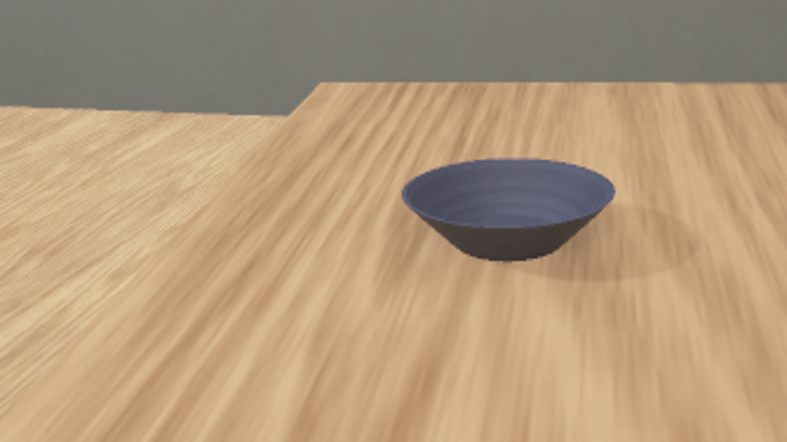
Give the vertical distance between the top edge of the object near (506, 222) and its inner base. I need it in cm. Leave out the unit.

2.0

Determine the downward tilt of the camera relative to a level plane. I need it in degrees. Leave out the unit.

20

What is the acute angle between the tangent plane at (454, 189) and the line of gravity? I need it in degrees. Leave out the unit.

44

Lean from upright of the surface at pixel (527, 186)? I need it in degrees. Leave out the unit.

44

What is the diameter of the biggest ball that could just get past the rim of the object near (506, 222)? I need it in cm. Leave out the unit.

8.4

